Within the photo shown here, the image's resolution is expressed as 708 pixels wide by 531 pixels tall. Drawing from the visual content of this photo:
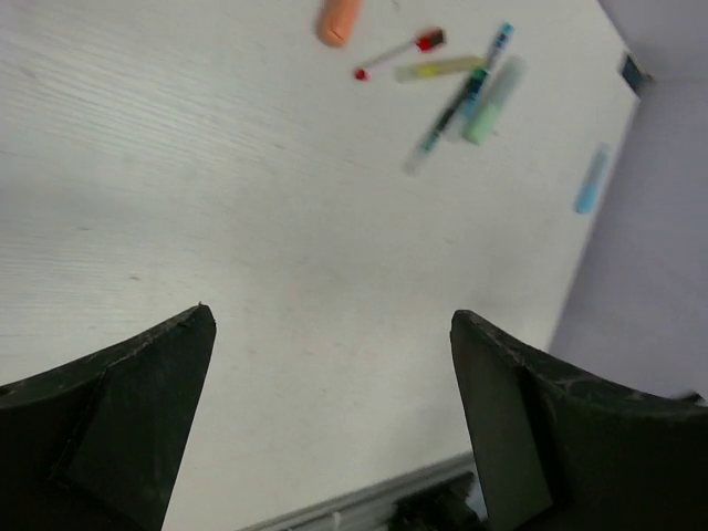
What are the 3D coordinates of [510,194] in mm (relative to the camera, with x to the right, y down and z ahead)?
(221, -101, 582)

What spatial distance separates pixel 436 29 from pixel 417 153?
0.378ft

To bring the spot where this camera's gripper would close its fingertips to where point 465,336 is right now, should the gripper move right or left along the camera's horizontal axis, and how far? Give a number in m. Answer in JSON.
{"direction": "right", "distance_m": 0.042}

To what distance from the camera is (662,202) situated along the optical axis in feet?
2.473

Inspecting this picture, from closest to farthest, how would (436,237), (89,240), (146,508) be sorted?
(146,508) → (89,240) → (436,237)

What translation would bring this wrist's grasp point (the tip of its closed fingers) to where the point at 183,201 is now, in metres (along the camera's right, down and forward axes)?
(-0.111, -0.065, 0.161)

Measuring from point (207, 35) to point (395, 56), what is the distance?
0.565 ft

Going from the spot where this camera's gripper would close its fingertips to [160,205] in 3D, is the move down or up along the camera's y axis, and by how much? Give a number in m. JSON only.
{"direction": "up", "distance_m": 0.062}

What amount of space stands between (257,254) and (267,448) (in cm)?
20.9

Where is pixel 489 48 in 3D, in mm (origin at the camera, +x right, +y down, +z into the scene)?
(155, -239, 464)

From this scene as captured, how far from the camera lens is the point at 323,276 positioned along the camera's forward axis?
417 mm

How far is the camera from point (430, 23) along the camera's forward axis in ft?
1.323

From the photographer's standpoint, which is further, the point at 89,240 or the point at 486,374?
the point at 89,240

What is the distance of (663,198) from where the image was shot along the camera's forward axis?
753 millimetres

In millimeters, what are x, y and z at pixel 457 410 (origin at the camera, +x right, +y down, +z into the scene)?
(174, 220, 674)

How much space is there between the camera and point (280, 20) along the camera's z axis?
1.029 ft

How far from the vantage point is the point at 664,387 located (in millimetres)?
732

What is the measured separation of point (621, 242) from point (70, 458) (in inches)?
35.82

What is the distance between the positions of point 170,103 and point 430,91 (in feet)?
0.841

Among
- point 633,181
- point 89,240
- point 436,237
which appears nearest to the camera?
point 89,240

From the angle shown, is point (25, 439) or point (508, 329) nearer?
point (25, 439)

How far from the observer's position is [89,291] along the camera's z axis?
0.949ft

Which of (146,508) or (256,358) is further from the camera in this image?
(256,358)

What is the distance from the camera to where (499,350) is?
4.07 inches

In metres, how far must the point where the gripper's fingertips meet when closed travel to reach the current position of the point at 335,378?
0.340

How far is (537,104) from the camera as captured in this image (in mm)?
556
